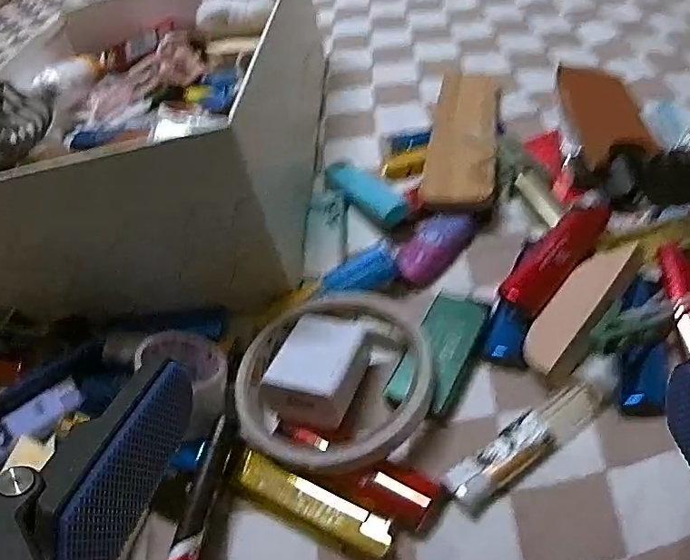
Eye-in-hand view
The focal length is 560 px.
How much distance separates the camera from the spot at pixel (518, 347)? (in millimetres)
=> 247 millimetres
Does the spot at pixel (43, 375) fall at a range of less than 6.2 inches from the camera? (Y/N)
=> N
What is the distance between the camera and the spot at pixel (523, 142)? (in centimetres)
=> 35.4 centimetres
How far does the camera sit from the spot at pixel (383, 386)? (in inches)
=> 10.1 inches
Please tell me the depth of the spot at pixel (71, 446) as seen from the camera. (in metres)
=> 0.085 metres
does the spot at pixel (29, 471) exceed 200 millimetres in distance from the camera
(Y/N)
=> N
